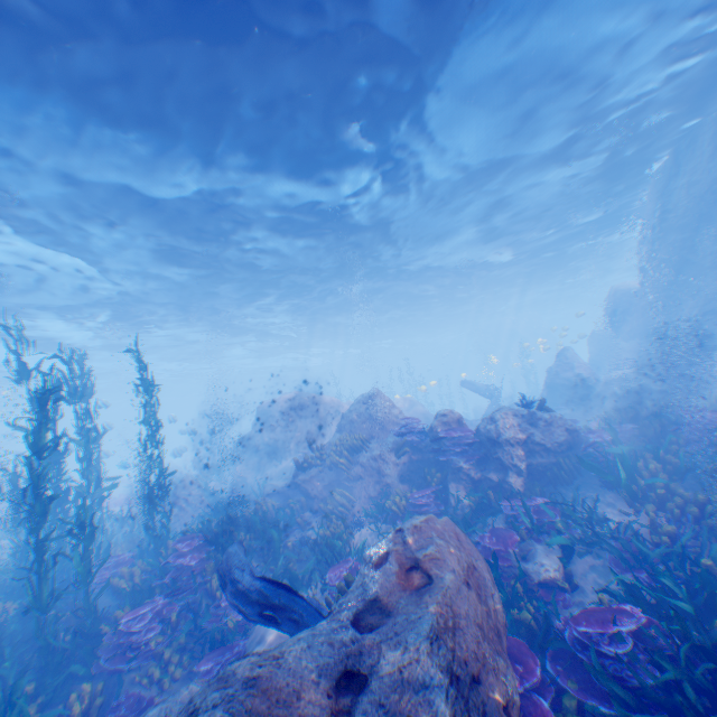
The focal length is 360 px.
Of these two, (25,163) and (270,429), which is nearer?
(25,163)

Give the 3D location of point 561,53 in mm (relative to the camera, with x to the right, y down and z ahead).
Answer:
(5681, -8529, 10016)

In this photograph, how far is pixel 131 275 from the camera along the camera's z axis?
60.9 ft

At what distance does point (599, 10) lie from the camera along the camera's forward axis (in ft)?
29.5

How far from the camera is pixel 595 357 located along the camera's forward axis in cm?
2711

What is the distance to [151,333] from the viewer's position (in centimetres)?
2948

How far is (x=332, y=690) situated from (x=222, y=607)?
20.9 feet

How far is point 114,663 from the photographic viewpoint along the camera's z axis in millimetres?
7180

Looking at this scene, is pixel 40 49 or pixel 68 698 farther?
pixel 40 49

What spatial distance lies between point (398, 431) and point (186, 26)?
463 inches

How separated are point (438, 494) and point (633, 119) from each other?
15.5m

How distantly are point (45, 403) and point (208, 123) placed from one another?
27.7 ft

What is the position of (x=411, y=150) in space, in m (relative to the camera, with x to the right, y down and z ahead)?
(1.92, -7.50, 12.94)

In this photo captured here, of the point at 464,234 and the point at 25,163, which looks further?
the point at 464,234

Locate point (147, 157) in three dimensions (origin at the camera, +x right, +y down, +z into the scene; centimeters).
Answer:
(-649, -618, 1102)

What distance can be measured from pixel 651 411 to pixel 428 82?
12620 millimetres

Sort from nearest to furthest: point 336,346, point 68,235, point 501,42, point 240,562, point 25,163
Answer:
point 240,562 < point 501,42 < point 25,163 < point 68,235 < point 336,346

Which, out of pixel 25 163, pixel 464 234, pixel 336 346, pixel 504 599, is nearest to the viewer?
pixel 504 599

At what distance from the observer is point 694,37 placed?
10305mm

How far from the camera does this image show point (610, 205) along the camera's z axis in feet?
68.4

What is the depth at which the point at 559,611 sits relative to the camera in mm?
6645

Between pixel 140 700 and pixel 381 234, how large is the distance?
18.8 metres

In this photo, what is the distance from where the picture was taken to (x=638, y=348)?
20938mm
